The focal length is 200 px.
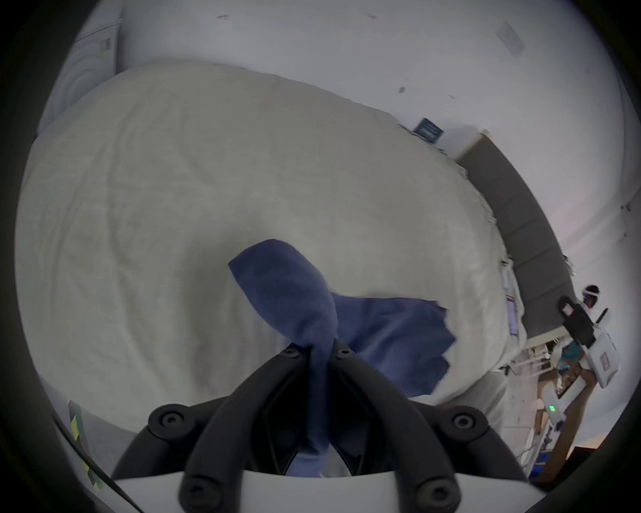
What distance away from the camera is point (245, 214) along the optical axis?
0.284 metres

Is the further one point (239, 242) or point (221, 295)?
point (239, 242)

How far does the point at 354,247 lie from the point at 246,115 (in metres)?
0.413

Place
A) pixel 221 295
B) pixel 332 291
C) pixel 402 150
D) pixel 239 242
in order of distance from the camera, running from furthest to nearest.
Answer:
1. pixel 402 150
2. pixel 332 291
3. pixel 239 242
4. pixel 221 295

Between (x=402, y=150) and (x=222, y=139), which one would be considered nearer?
(x=222, y=139)

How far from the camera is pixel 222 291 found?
0.749 feet

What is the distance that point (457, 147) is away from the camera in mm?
1009

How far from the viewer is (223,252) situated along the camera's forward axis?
0.248 metres

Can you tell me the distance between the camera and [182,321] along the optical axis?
191mm

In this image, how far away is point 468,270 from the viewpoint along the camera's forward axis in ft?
1.620

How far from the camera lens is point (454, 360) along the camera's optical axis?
342 mm

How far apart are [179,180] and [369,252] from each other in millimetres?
353

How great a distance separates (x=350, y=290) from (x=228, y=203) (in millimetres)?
231

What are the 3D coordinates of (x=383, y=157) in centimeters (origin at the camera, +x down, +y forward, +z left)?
(-30.2, 54.1, -19.3)

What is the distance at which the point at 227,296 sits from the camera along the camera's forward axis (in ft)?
0.749

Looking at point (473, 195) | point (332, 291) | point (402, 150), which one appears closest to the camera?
point (332, 291)

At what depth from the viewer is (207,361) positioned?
18.6 cm

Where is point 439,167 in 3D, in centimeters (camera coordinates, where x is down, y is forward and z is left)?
(-40.5, 74.7, -54.3)

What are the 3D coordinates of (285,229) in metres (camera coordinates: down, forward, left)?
(-0.042, 0.302, 0.054)

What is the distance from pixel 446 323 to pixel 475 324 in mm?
153

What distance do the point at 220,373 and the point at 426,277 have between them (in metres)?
0.418

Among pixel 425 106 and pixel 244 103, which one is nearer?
pixel 244 103

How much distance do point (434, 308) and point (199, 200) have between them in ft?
1.526
